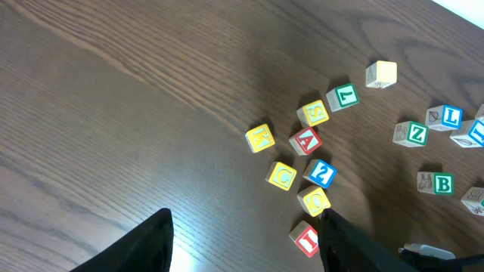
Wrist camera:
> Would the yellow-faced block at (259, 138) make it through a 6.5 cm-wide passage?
Yes
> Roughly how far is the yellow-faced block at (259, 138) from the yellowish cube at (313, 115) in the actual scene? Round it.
About 8 cm
